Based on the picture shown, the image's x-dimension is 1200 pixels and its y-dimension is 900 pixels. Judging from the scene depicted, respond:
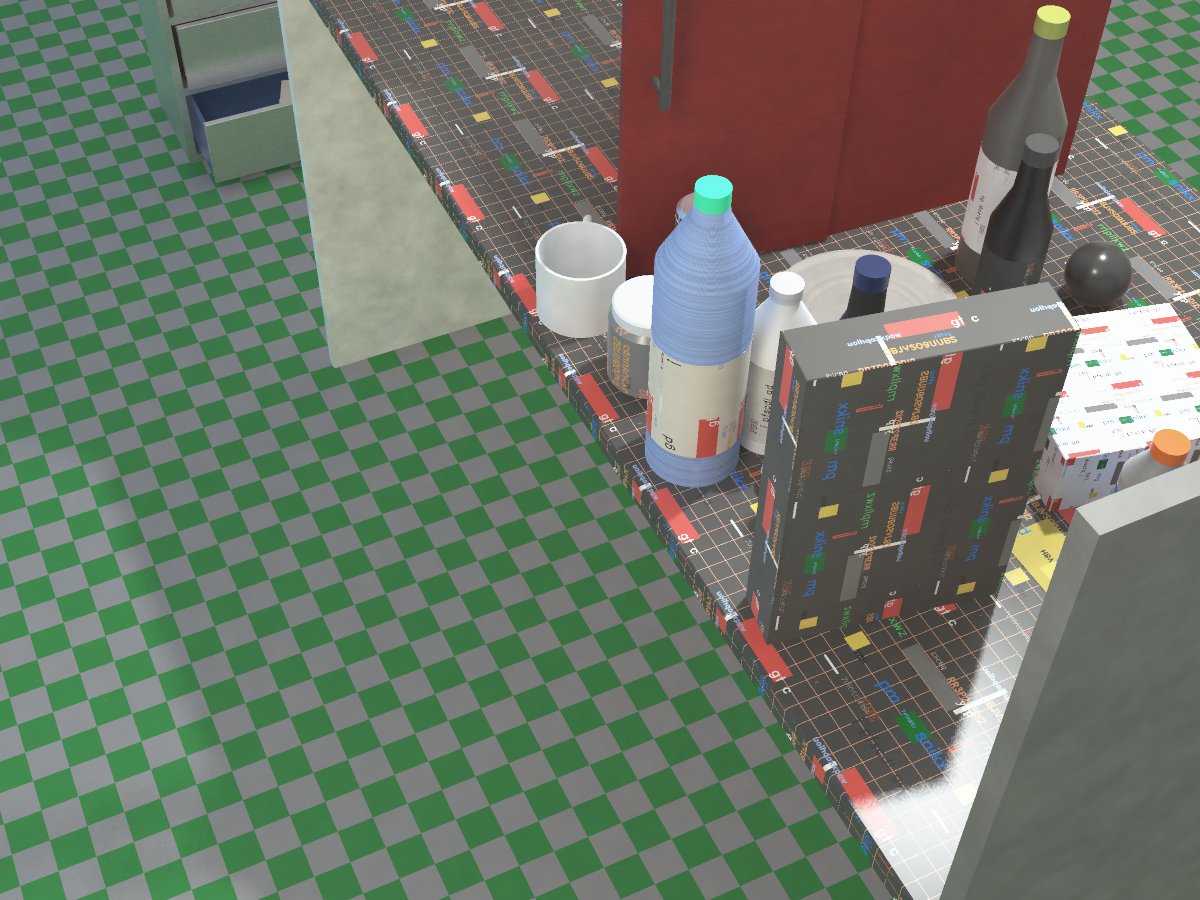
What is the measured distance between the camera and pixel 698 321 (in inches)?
53.17

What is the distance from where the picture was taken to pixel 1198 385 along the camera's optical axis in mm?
1500

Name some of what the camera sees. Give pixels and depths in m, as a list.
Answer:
- bottle [701,341]: 1.366 m
- mug [582,259]: 1.671 m

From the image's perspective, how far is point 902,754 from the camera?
1310 millimetres

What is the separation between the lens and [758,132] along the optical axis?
160.4cm

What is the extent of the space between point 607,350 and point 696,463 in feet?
0.544

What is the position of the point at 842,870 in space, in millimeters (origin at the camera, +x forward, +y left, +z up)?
(2098, -310, -538)

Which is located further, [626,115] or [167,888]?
[167,888]

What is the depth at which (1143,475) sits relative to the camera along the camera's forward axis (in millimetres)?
1357

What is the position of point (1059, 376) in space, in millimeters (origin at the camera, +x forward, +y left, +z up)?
(1225, -344, 55)

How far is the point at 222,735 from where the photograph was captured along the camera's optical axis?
2.221 m

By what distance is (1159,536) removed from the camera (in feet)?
2.830

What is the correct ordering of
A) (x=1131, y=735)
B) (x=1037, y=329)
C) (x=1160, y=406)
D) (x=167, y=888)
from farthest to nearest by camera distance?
(x=167, y=888), (x=1160, y=406), (x=1037, y=329), (x=1131, y=735)

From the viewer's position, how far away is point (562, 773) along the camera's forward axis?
2.189 meters

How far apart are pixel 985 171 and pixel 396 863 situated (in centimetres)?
113.5

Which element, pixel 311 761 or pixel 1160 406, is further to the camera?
pixel 311 761

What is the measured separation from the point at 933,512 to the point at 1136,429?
270 mm

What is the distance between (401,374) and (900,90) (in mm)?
1254
